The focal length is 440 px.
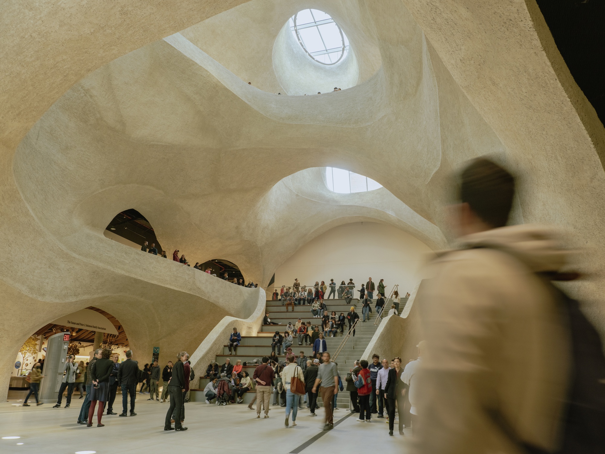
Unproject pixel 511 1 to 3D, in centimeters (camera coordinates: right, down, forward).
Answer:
(166, -178, 345)

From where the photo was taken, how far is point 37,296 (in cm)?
1368

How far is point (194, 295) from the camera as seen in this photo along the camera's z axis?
61.6 ft

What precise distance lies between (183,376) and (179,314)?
1180cm

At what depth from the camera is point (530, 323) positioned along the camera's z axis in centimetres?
78

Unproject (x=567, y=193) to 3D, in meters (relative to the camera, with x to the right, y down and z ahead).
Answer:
(3.17, -0.40, 5.19)

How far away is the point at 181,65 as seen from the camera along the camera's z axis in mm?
14828

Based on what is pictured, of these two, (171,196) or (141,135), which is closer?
(141,135)

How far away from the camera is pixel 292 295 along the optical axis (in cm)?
2577

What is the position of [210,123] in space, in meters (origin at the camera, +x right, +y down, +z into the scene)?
(-3.58, -4.03, 17.03)

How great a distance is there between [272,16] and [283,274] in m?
17.3

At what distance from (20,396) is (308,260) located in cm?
1944

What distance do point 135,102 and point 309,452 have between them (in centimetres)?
1317

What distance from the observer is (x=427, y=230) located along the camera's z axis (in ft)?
82.6

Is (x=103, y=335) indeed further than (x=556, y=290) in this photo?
Yes

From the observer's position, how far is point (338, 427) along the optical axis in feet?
28.3

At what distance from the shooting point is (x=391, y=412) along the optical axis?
7.97m

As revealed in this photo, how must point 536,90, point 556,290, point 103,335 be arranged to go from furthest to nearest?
point 103,335 > point 536,90 > point 556,290

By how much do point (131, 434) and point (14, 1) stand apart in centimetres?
739

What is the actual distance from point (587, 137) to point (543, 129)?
0.52 metres

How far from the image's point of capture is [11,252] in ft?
41.1

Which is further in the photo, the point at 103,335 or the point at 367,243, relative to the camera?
the point at 367,243

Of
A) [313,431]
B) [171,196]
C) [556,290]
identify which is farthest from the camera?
[171,196]
